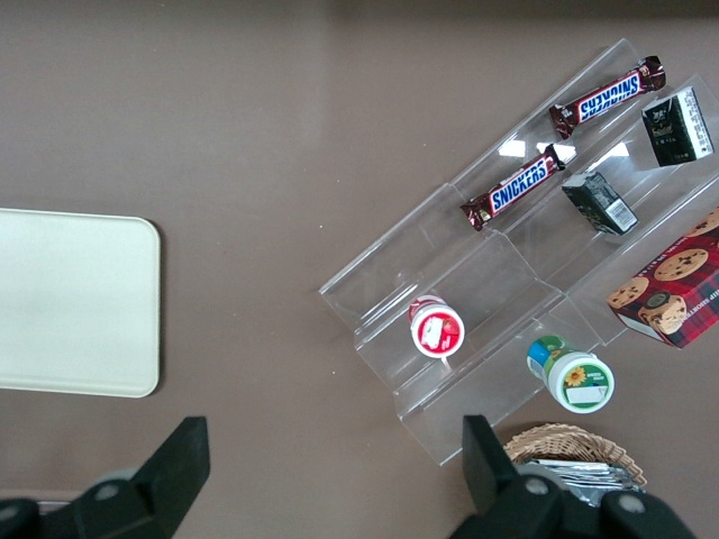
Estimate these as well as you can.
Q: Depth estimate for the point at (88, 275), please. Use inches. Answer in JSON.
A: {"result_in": 24.1}
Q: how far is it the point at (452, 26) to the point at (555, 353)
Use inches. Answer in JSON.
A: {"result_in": 16.4}
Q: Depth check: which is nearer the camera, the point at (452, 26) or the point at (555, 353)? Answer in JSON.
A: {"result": "point at (555, 353)"}
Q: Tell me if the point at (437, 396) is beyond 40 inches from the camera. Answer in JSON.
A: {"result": false}
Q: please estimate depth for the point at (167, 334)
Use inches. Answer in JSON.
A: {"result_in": 24.4}
